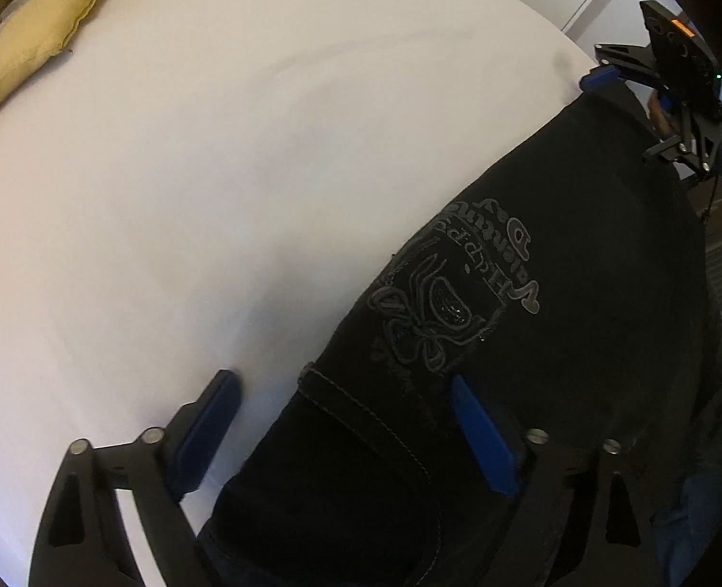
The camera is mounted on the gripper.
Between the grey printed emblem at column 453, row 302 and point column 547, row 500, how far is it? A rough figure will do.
9 cm

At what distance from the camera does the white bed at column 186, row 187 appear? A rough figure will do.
13 cm

